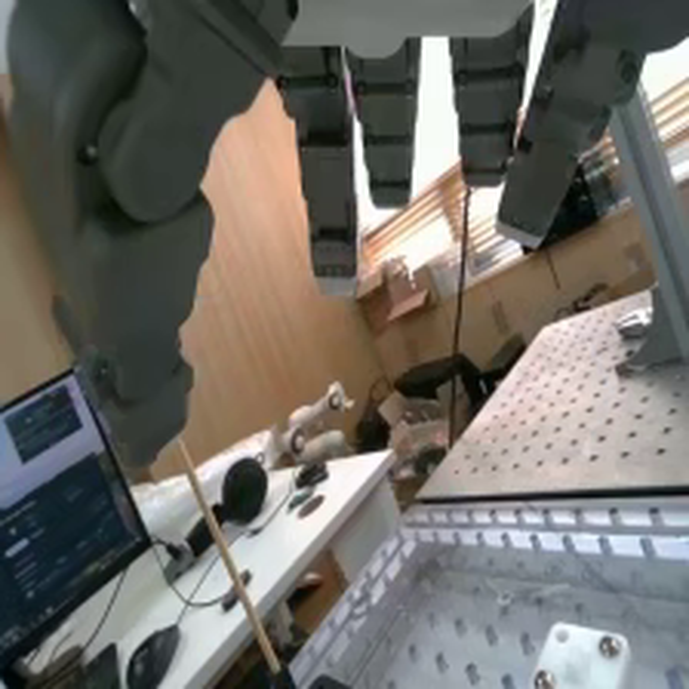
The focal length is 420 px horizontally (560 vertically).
Ranking point x=478, y=493 and point x=379, y=324 by depth, the farther comes out as point x=379, y=324.
The range from the camera to point x=306, y=509 is 0.83m.
The camera is separated from point x=7, y=330 by 2.19m.
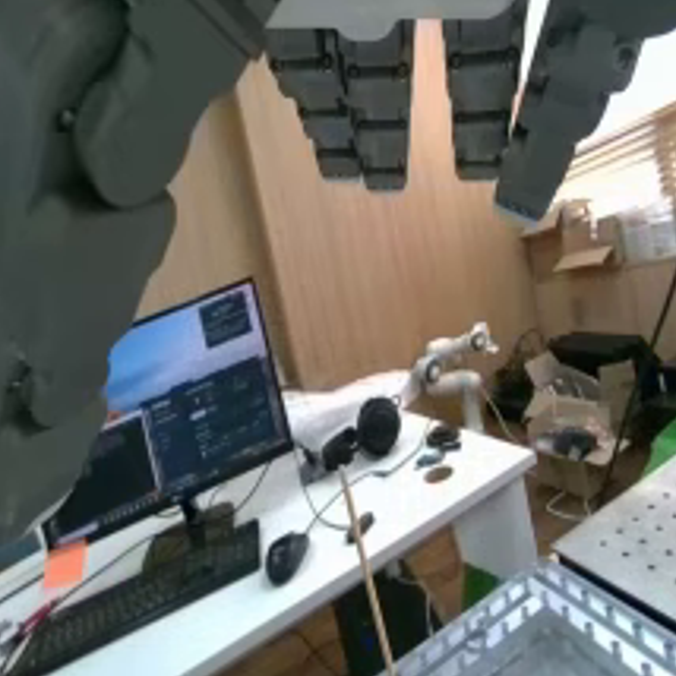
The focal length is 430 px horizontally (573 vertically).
Ranking point x=74, y=620 and point x=639, y=617 by depth, the farther comes out as point x=74, y=620.
The range from the camera to point x=178, y=649 is 0.66m.
The camera is separated from point x=393, y=576 by 1.11m.
